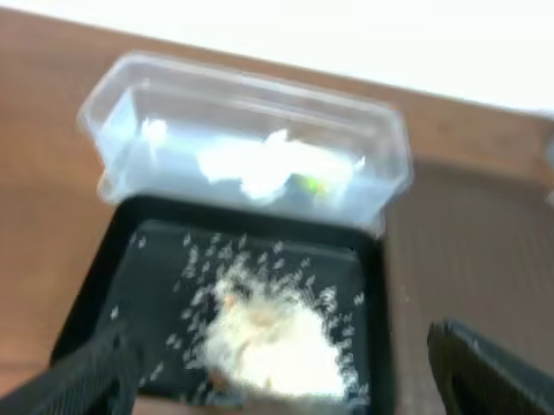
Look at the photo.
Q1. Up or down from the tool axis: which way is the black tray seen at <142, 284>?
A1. down

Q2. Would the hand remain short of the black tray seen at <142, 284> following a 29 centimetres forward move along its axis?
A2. nope

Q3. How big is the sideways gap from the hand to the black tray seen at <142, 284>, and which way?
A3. 0.13 metres to the left

